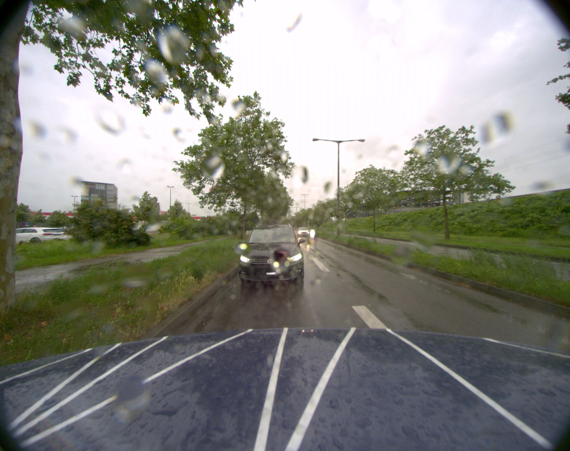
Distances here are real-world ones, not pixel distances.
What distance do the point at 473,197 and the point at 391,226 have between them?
32.1 metres

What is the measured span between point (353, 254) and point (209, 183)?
13.3 metres

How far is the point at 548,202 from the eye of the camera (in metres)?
23.3

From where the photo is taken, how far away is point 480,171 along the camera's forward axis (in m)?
15.2

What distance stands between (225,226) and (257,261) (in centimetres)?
2937

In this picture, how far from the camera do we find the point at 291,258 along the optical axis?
5234 mm

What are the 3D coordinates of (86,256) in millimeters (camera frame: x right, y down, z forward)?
(-10648, 1516, 10696)

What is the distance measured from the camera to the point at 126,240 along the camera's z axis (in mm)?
14279

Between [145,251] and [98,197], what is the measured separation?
4.89 metres

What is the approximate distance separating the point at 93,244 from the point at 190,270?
35.2 ft

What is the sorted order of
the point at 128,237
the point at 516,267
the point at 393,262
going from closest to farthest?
1. the point at 516,267
2. the point at 393,262
3. the point at 128,237

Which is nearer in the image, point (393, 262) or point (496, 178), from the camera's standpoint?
point (393, 262)

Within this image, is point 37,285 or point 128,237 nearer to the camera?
point 37,285

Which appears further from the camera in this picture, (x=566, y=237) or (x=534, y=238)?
(x=534, y=238)

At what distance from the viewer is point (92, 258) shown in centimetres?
1024

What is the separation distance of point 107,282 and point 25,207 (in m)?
48.0

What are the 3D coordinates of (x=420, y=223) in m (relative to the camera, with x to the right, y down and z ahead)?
(28.45, -0.85, 42.38)

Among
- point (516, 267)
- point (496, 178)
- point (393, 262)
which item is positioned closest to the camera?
point (516, 267)

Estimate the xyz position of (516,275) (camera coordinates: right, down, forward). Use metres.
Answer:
(4.73, 0.98, 4.11)

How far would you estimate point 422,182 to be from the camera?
20803 millimetres

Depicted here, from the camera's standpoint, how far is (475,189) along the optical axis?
59.7 ft

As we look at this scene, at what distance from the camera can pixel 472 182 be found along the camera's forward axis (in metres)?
16.1

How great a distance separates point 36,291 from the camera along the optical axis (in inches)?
126
